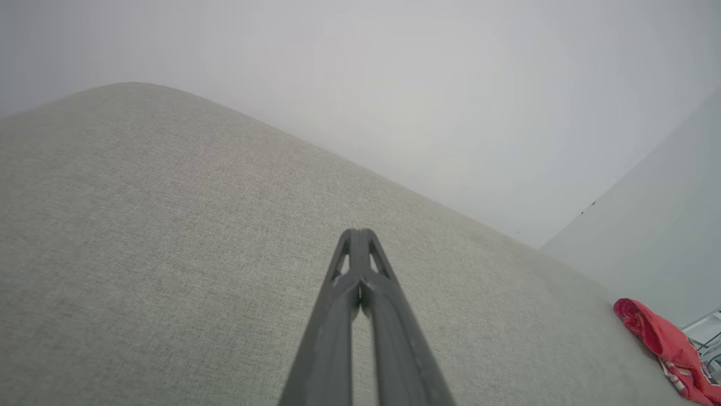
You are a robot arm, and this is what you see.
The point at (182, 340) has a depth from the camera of 6.4 inches.
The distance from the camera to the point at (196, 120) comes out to 14.3 inches.
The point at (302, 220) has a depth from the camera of 11.1 inches.
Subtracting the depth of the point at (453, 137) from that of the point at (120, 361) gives -18.9 inches.
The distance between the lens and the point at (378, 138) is 24.5 inches.
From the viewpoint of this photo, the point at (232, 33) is 20.2 inches away.
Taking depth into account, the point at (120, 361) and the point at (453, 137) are 24.9 inches apart.
